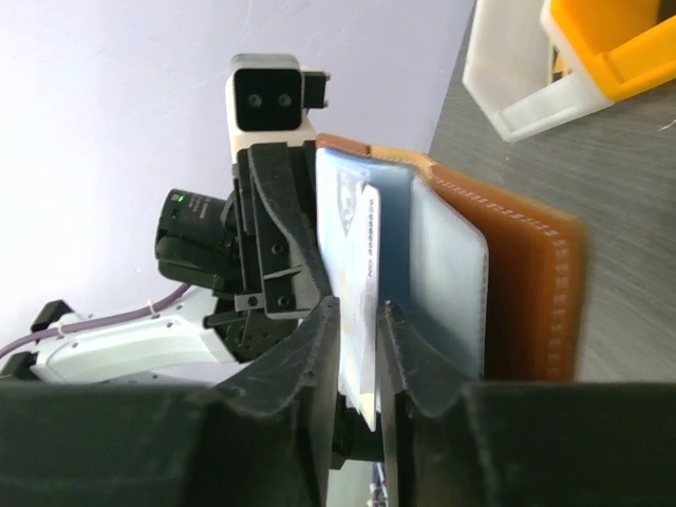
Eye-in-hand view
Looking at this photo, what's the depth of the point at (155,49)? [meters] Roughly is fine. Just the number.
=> 0.66
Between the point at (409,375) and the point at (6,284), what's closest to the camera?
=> point at (409,375)
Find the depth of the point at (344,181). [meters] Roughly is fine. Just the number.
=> 0.16
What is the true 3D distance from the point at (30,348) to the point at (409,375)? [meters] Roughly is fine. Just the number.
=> 0.47
